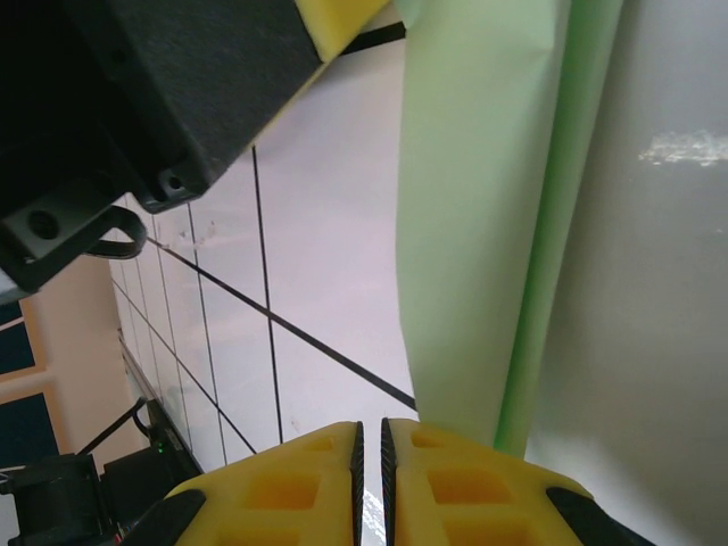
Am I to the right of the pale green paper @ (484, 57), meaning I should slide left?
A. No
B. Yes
A.
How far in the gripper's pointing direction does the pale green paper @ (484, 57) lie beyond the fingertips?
1.7 cm.
